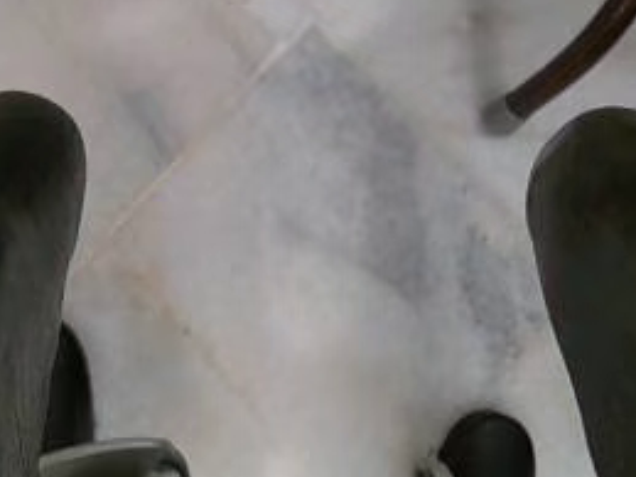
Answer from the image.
**Question:** distance camera point column 396, row 419
(A) 44.4 cm
(B) 70.0 cm
(C) 17.9 cm
(D) 28.2 cm
**Answer:** B

**Question:** Please determine how far apart point column 396, row 419 and point column 372, row 419 are.
**Answer:** 1.7 cm

**Question:** So how far away from us is point column 445, row 158 in this picture?
(A) 71.6 cm
(B) 141.3 cm
**Answer:** A

**Question:** Work out how far point column 477, row 74 is from the camera's viewpoint.
(A) 145.5 cm
(B) 72.5 cm
(C) 36.1 cm
(D) 292.2 cm
**Answer:** B

**Question:** Along the viewing direction, how far away is point column 472, row 52?
(A) 72.4 cm
(B) 758.4 cm
(C) 158.5 cm
(D) 346.7 cm
**Answer:** A

